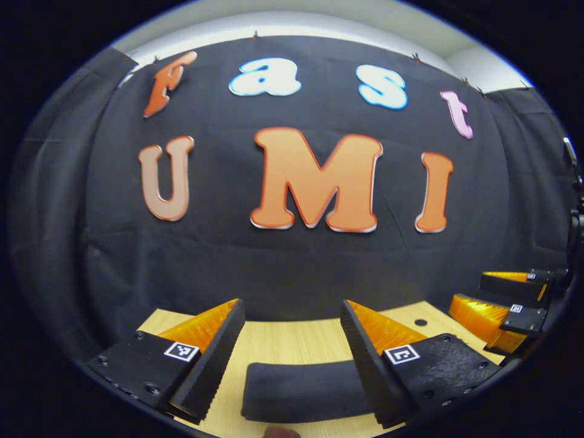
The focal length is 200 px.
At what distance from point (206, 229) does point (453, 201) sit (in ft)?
3.052

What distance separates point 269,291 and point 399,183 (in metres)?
0.614

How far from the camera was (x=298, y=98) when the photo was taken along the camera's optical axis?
1.722ft

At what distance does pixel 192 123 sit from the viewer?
49.4cm

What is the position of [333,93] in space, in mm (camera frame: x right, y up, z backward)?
(140, 490, -527)

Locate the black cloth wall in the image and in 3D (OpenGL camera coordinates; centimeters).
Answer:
[295, 256], at (1.3, -14.0, -63.0)

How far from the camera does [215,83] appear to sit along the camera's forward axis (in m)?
0.476

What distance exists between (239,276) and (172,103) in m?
0.731

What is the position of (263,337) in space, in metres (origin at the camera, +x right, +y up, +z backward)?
(-0.100, -0.456, -0.544)

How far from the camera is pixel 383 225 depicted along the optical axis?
59.4 cm

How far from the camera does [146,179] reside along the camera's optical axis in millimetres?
502

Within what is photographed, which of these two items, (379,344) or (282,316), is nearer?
(379,344)

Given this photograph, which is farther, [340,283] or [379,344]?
[340,283]

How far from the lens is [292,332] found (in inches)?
22.94

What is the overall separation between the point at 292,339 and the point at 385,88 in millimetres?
1083

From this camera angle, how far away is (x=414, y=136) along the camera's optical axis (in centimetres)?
53.7

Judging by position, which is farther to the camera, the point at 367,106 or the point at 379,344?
the point at 367,106

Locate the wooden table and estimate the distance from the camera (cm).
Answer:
[295, 340], 53.6 cm

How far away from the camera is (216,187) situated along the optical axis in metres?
0.555
